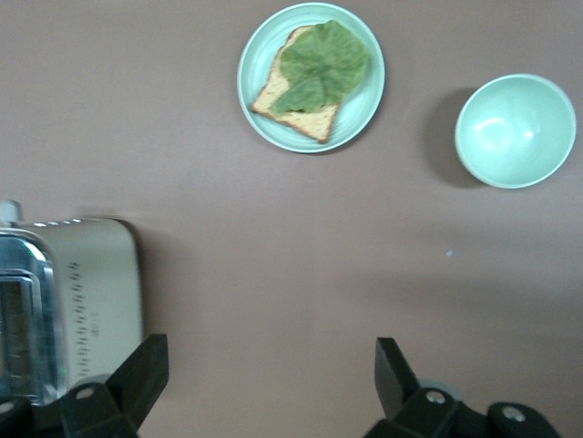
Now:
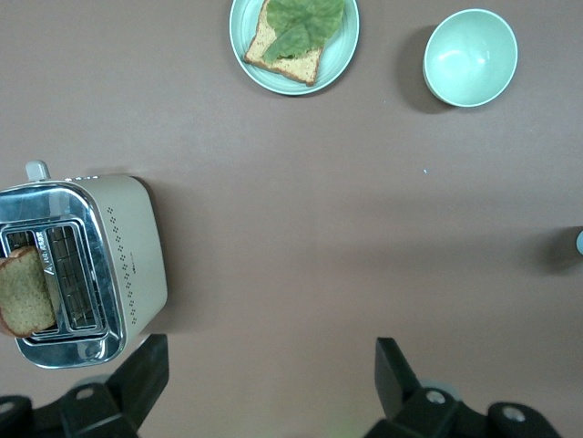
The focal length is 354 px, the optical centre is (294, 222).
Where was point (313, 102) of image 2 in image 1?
[324, 162]
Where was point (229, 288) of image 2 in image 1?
[209, 357]
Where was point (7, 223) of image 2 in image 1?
out of view
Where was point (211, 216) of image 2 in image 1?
[199, 274]
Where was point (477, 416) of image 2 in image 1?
on the gripper
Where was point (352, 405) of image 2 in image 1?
out of view
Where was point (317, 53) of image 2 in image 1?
[333, 108]
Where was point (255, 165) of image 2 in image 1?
[253, 224]
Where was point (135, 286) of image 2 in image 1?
[93, 351]
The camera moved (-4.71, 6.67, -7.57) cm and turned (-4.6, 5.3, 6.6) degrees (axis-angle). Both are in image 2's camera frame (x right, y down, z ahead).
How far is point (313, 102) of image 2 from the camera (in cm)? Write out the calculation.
Same point in image 1: (324, 162)
Lens distortion: small
Corrected for the turn = (324, 162) rotated by (4.6, -5.3, -6.6) degrees = (283, 131)
Parallax in x = 283 - 313 = -30 px
Pixels from centre = 283 - 294 = -11 px
Depth = (focal length · move right - pixels from centre · move ahead) / parallax = (354 · (-4.71) - (-11) · (-7.57)) / (-30) = (-1667.34 - 83.27) / (-30) = -1750.61 / (-30) = 58.4 cm
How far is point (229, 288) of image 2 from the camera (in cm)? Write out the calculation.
Same point in image 1: (209, 357)
Lens distortion: small
Corrected for the turn = (209, 357) rotated by (4.6, -5.3, -6.6) degrees = (191, 339)
Parallax in y = 339 - 288 = 51 px
Pixels from centre = 339 - 222 = 117 px
Depth = (focal length · move down - pixels from centre · move ahead) / parallax = (354 · 6.67 - 117 · (-7.57)) / 51 = (2361.18 - (-885.69)) / 51 = 3246.87 / 51 = 63.7 cm
